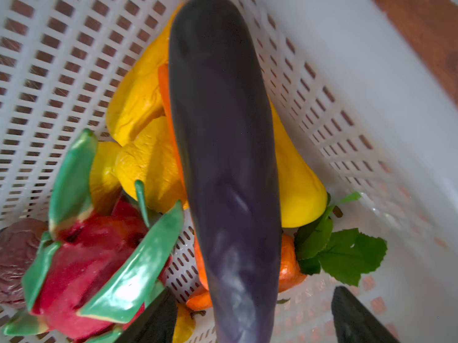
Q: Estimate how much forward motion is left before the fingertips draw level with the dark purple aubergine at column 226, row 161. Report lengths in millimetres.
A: 14 millimetres
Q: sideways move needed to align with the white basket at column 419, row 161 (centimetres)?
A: right by 4.7 centimetres
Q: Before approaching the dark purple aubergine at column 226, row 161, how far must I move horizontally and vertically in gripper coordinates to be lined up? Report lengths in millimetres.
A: left by 9 millimetres, up by 58 millimetres
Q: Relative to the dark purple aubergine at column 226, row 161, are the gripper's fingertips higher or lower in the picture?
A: lower
